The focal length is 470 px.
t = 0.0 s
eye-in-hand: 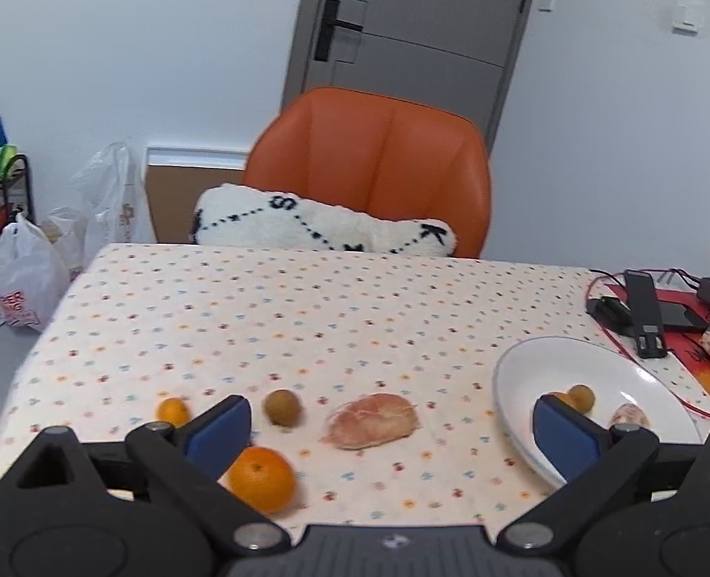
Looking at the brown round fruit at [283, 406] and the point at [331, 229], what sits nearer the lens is the brown round fruit at [283, 406].
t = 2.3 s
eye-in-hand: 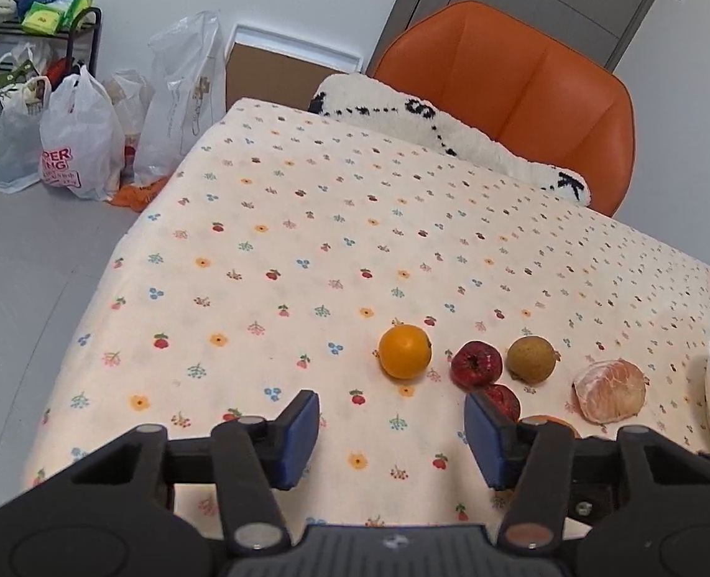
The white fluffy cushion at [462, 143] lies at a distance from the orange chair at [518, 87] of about 18.7 cm.
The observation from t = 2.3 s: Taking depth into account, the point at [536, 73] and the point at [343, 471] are 79.1 cm apart.
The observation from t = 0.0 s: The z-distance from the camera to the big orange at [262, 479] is 24.7 cm.
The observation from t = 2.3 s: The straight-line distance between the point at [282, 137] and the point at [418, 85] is 46.3 cm.
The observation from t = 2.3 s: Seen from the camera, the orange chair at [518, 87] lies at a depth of 74.0 cm.
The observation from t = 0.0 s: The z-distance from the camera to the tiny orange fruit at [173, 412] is 28.9 cm.
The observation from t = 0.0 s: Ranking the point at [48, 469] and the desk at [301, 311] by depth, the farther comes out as the desk at [301, 311].
